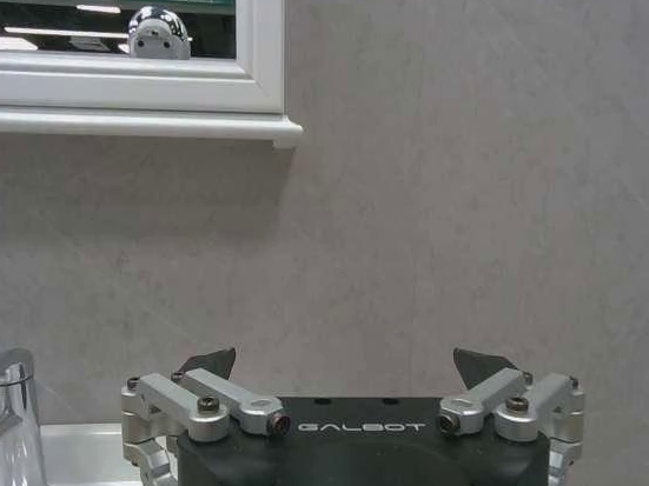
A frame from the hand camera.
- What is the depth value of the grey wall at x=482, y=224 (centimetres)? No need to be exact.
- roughly 63 centimeters
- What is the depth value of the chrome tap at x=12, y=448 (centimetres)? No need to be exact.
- roughly 51 centimeters
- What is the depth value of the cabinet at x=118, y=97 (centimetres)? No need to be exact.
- roughly 45 centimeters
